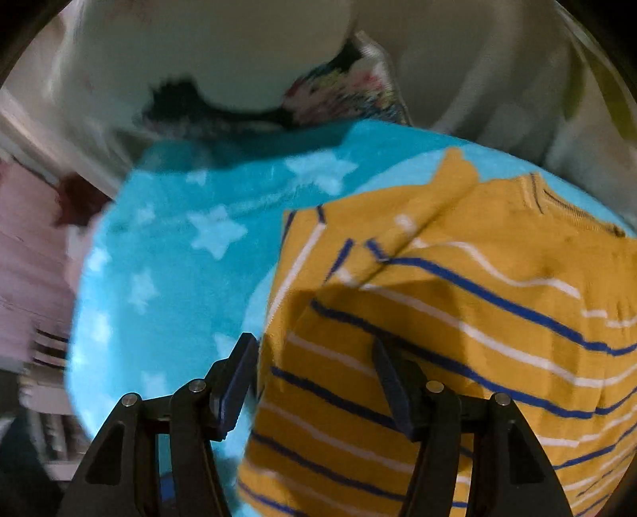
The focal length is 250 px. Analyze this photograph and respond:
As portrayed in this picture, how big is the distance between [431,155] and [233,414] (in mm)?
195

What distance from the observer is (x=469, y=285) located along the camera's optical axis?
98 mm

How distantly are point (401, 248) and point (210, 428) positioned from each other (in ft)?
0.363

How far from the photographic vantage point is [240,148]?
0.671 ft

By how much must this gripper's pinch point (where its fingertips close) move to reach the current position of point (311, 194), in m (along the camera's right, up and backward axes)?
(-0.004, 0.092, -0.037)

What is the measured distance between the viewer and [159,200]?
0.223 metres

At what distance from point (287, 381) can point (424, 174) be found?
15.4cm

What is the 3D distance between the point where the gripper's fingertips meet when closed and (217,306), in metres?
0.077

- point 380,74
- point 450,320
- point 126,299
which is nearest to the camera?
point 450,320

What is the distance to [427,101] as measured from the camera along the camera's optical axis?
0.195 m

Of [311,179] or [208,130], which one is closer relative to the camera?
[311,179]

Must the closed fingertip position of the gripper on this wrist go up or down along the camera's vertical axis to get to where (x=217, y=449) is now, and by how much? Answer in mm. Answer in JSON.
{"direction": "down", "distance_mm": 85}

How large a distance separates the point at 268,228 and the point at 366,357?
0.111m

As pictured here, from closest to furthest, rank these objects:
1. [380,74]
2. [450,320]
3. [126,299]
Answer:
1. [450,320]
2. [380,74]
3. [126,299]

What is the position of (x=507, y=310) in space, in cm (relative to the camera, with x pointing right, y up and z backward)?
(9.2, -1.7, -8.9)

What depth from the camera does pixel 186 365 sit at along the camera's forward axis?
0.154m

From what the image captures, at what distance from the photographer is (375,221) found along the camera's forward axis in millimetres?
120

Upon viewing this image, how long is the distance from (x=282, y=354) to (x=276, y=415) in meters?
0.030

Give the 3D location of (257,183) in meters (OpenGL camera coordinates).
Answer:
(-0.046, 0.073, -0.184)

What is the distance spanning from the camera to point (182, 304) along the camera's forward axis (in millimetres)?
170

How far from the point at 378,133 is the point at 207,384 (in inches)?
7.88

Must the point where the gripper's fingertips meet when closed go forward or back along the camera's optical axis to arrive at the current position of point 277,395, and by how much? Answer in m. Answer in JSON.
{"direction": "back", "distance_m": 0.027}

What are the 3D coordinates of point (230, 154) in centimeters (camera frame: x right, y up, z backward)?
(-8.2, 11.6, -20.7)

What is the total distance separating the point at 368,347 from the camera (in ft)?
0.333

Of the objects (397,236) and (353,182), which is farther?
(353,182)

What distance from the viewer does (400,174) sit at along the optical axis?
0.501 ft

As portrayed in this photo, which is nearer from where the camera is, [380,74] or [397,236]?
[397,236]
